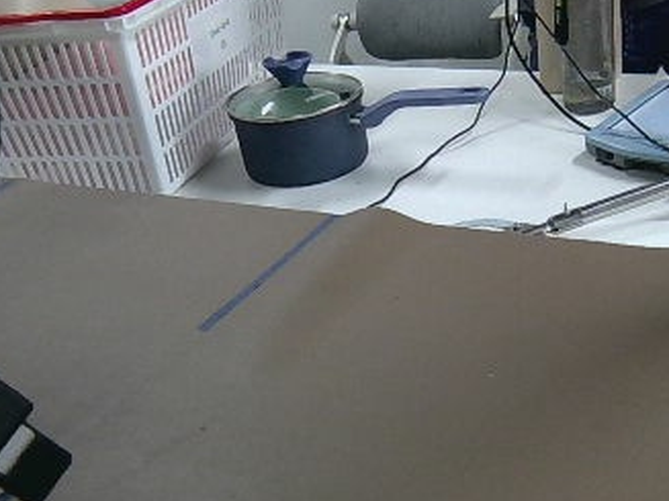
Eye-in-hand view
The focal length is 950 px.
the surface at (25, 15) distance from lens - 110.4cm
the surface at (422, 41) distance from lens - 240.6cm
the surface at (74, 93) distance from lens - 113.3cm
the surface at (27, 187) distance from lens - 103.8cm
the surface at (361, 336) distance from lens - 66.1cm
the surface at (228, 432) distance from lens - 59.0cm
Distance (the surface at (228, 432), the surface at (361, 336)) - 12.2cm
